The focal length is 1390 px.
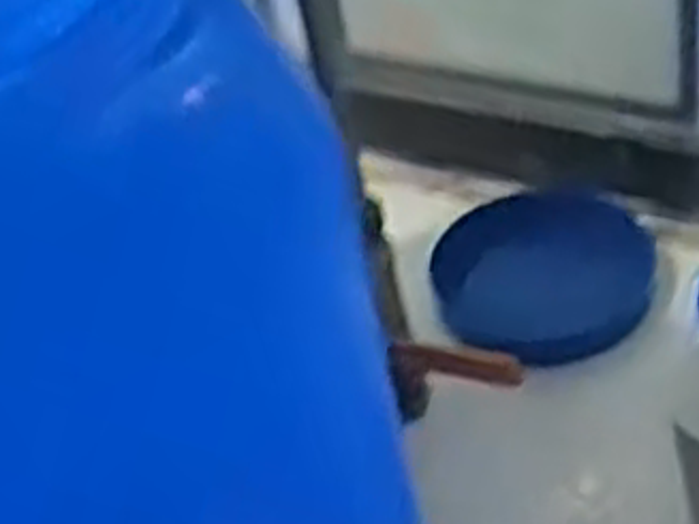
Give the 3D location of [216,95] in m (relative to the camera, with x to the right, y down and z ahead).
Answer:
(-0.027, -0.035, 0.306)

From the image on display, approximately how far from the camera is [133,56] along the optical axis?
29.1cm

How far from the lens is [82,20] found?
0.28 m

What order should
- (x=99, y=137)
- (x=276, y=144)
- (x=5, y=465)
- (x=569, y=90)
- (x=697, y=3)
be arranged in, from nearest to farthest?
1. (x=99, y=137)
2. (x=276, y=144)
3. (x=5, y=465)
4. (x=697, y=3)
5. (x=569, y=90)

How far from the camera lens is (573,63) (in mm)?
789

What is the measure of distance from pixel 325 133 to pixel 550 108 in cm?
48.5

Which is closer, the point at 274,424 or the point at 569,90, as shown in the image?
the point at 274,424

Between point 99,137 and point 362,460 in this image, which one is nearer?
point 99,137

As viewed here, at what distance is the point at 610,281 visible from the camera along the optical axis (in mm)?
763

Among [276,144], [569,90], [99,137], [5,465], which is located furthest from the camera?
[569,90]

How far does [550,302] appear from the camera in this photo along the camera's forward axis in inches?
29.77

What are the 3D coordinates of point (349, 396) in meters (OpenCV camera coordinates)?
(0.000, 0.037, 0.381)

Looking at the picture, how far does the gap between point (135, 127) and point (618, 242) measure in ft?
1.73

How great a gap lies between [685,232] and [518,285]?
0.10 m

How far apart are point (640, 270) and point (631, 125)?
8.2 cm

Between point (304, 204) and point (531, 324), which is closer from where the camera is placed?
point (304, 204)

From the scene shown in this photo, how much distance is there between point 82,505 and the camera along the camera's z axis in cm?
37.9

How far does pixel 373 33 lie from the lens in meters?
0.84

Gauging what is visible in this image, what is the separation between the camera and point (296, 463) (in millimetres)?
385

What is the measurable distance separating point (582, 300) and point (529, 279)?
0.03 meters

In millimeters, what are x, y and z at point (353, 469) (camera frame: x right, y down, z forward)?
(1, 59, 394)

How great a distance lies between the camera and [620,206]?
80.4cm

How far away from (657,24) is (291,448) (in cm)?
44.2
